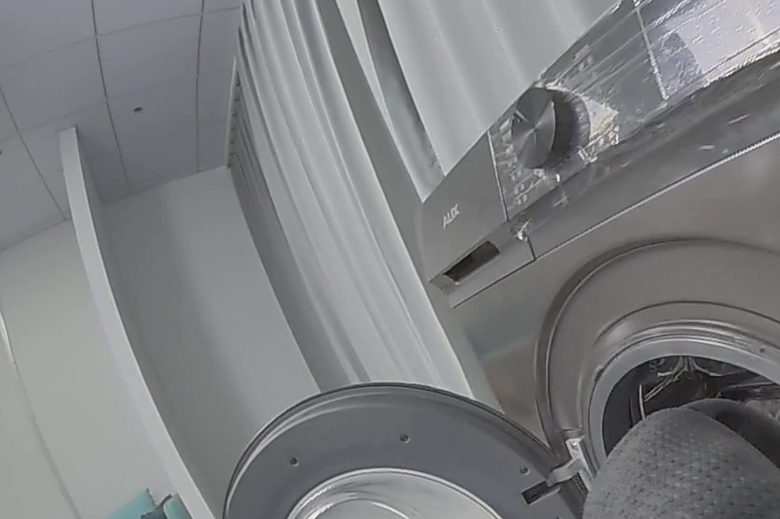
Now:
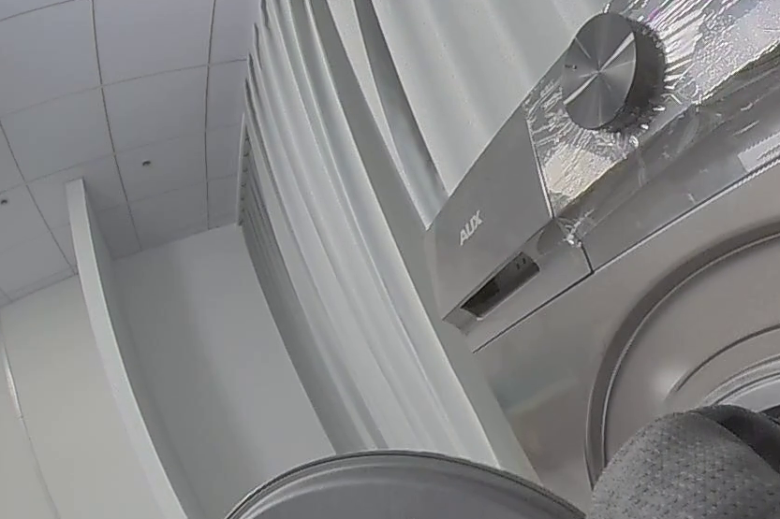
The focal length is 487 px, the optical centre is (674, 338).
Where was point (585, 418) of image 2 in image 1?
[534, 364]
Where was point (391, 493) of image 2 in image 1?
[387, 416]
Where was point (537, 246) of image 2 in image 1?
[497, 237]
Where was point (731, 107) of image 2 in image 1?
[616, 163]
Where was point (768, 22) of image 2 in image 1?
[640, 107]
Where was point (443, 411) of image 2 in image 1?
[425, 351]
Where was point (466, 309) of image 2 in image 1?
[447, 275]
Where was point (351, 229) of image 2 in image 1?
[343, 183]
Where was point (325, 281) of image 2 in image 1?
[316, 229]
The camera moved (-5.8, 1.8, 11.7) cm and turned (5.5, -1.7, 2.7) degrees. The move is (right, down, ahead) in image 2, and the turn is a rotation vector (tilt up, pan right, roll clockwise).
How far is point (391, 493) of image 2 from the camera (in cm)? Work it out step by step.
In image 1: (387, 416)
Lens distortion: too large to triangulate
Estimated depth ~ 32.4 cm
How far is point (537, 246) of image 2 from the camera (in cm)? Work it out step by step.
In image 1: (497, 237)
Lens distortion: too large to triangulate
Estimated depth ~ 30.8 cm
